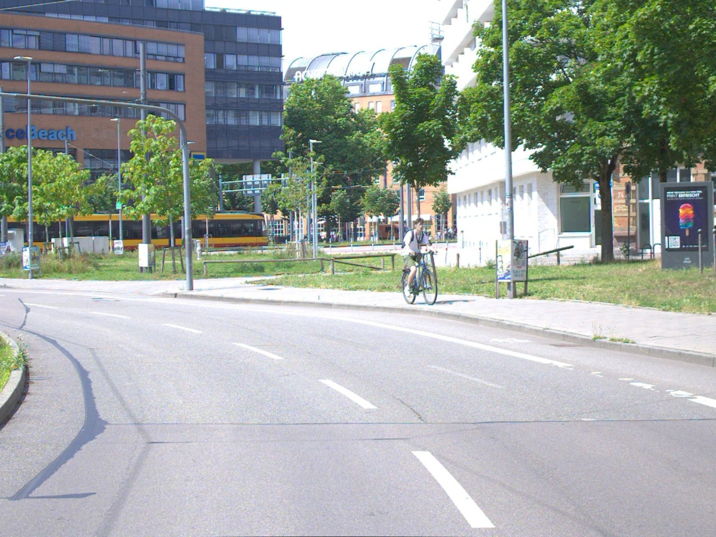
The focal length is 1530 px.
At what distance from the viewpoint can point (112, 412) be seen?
14270mm

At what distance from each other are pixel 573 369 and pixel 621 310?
948cm

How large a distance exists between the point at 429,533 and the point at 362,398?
7.34 m

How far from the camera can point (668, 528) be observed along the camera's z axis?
27.9 ft

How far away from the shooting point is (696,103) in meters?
31.6

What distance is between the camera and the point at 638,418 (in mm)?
13991

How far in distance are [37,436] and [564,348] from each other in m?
12.1

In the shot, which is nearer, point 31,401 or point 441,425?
point 441,425

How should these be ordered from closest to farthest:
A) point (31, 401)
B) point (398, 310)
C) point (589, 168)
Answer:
point (31, 401) < point (398, 310) < point (589, 168)

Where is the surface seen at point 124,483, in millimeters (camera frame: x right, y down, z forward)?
(-1531, 1395, 10017)

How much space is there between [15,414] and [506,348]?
11166 mm

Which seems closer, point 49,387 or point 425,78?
point 49,387

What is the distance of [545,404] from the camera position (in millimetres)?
15112

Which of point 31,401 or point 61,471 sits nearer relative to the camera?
point 61,471

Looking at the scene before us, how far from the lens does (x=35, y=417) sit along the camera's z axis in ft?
45.3

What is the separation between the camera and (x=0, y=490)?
9.72 metres

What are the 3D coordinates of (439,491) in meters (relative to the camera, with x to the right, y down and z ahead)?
(0.52, 1.41, 9.75)

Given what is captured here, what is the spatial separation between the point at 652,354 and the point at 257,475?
12.0m

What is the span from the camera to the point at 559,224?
68.8 meters

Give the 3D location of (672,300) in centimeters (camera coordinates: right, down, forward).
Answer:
(613, 62, 2997)

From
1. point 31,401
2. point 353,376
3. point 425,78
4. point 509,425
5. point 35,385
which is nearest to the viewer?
point 509,425

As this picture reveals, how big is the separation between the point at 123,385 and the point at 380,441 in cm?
551

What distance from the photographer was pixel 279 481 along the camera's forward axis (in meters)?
10.0
